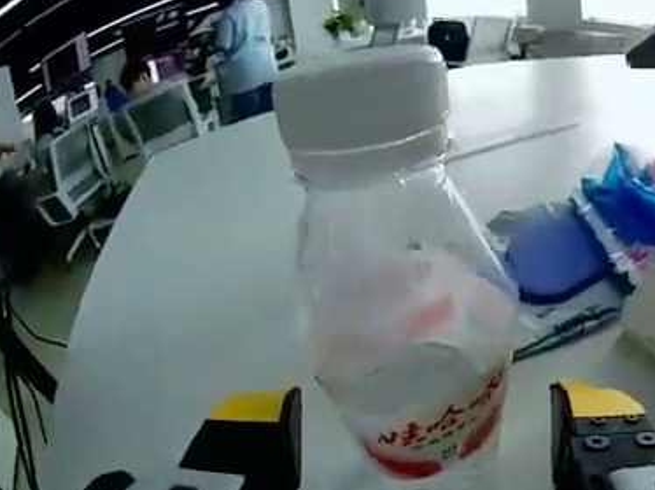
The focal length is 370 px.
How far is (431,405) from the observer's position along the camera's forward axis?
7.7 cm

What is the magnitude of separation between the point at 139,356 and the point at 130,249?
218 millimetres

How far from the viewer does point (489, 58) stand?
2170mm

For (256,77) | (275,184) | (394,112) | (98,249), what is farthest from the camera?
(98,249)

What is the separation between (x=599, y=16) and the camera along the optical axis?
68.92 inches

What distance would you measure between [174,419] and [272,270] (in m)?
0.158

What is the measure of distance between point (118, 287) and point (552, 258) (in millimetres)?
431

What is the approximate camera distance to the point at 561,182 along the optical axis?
332 mm

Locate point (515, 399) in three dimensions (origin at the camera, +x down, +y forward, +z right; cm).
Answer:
(8.6, 17.0, 9.8)

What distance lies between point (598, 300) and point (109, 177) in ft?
11.194

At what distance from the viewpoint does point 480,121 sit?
1.745 ft

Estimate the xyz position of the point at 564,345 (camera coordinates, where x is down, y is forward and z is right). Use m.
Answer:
(0.063, 0.184, 0.139)

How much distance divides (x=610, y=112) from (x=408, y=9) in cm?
449.7

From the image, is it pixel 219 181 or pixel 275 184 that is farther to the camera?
pixel 219 181

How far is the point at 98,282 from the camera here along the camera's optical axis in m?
0.397

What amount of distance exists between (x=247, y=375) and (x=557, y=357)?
19.8 cm

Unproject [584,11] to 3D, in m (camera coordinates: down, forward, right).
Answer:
(-1.763, 1.836, 1.781)

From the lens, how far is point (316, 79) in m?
0.054

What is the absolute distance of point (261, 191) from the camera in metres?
0.484

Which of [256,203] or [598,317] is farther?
[256,203]

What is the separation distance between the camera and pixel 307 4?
4663mm

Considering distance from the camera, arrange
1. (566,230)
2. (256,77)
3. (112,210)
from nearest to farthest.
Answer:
(566,230) → (256,77) → (112,210)

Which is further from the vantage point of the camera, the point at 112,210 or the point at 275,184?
the point at 112,210
